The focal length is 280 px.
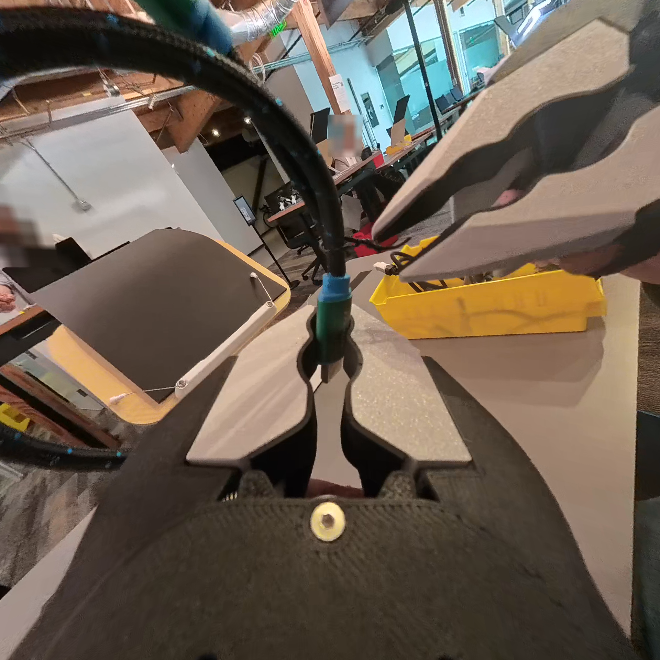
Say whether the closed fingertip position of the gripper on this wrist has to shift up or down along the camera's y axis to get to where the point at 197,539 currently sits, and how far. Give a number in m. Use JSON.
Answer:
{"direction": "down", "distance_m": 0.046}

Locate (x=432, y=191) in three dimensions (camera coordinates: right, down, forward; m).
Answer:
(0.035, -0.047, 0.095)

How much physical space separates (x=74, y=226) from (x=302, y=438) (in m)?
4.95

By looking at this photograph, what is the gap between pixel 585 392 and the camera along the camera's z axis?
301 millimetres

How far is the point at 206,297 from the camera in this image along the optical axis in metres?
0.50

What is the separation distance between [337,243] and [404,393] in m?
0.05

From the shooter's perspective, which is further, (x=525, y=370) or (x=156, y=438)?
(x=525, y=370)

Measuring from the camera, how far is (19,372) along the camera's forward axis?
2.01 metres

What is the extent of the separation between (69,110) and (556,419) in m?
5.28

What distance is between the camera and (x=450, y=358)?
0.43 meters

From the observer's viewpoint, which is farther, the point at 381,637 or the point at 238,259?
the point at 238,259

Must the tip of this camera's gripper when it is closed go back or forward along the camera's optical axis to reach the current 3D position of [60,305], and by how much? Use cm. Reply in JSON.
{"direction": "forward", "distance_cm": 32.4}

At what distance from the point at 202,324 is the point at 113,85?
4.04m

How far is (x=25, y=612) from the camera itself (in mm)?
444

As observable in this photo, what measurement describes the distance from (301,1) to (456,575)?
5351 millimetres

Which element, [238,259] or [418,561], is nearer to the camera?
[418,561]

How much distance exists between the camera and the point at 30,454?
0.229ft

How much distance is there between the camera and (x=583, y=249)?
0.09 m

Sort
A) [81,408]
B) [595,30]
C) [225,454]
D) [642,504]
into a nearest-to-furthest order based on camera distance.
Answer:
[225,454]
[595,30]
[642,504]
[81,408]

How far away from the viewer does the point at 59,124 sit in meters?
3.37

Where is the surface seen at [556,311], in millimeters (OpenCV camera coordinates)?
(286, -24, 350)

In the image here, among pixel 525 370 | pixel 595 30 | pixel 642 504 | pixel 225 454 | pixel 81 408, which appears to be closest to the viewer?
pixel 225 454

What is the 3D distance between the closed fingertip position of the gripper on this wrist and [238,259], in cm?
47.4

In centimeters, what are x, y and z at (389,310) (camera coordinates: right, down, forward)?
(10.1, -3.2, 47.2)

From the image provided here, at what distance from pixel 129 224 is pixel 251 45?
3.22 meters

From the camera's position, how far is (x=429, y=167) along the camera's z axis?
0.10 metres

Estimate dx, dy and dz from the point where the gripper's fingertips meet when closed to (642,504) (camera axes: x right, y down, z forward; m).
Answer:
(0.299, 0.177, 0.122)
